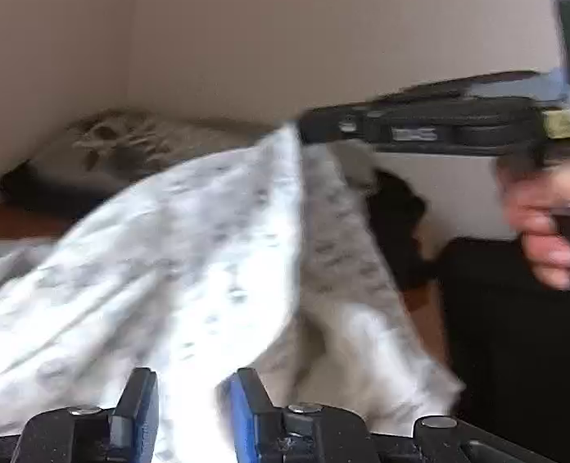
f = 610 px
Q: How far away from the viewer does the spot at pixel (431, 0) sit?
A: About 72.9 cm.
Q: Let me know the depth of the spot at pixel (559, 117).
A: About 29.4 cm.
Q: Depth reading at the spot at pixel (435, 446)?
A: About 8.7 cm.
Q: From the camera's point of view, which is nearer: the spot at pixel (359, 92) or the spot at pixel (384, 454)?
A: The spot at pixel (384, 454).
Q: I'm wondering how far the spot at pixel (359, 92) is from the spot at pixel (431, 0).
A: About 15.4 cm.
